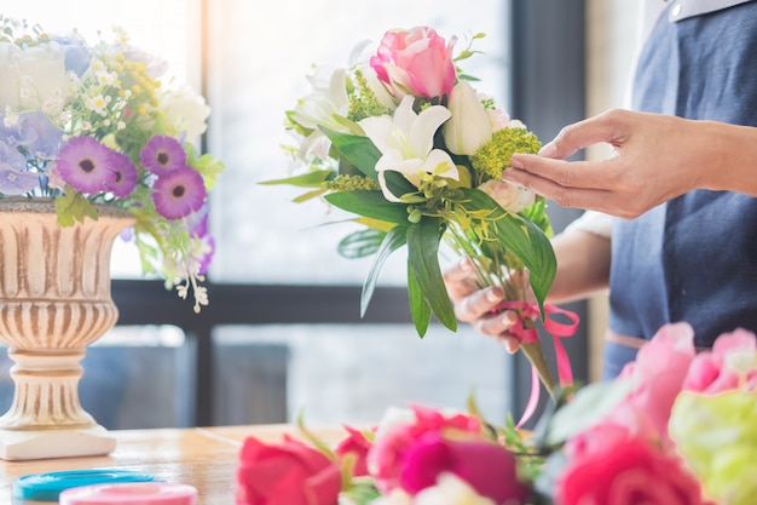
Which is closer to where the photo was taken from, the white lily at pixel (409,144) or the pink rose in foreground at pixel (656,380)? Answer in a sentence. Answer: Of the white lily at pixel (409,144) and the pink rose in foreground at pixel (656,380), nearest the camera position is the pink rose in foreground.
How far is it from the pink ribbon at pixel (535,337) over to the green leaf at pixel (519,241)? A rough figure will do. Answer in a sentence. Answer: distance from the pink ribbon at pixel (535,337) to the green leaf at pixel (519,241) is roughly 0.2 metres
Measure how far the pink rose in foreground at pixel (656,380) and the white lily at pixel (409,144) are from each other. A rough figure will do. Answer in a sentence. Answer: The distance of the pink rose in foreground at pixel (656,380) from the white lily at pixel (409,144) is about 0.5 metres.
Given the surface at (680,288) and the surface at (656,191), return the one closer to the camera. Answer in a sentence. Answer: The surface at (680,288) and the surface at (656,191) differ in depth, and the closer of them is the surface at (656,191).
Estimate the distance that separates the surface at (639,428) and the surface at (656,191). A rough figure will do. Answer in a sentence. Answer: A string stretched from the surface at (639,428) to the surface at (656,191) would measure 0.6 metres.
Would you say the surface at (639,428) or the surface at (82,84) is farther from the camera? Answer in a sentence. Answer: Checking the surface at (639,428) against the surface at (82,84), the farther from the camera turns out to be the surface at (82,84).
what is distance between the surface at (82,84) and the surface at (680,288)
A rough figure will do. Answer in a sentence. Answer: In the real scene, the surface at (82,84) and the surface at (680,288) are separated by 0.7 metres, point to point.
What's the depth to the green leaf at pixel (519,241)? A rough figure will do. Answer in a sentence. Answer: From the viewpoint of this photo, the green leaf at pixel (519,241) is 1.4 metres away.
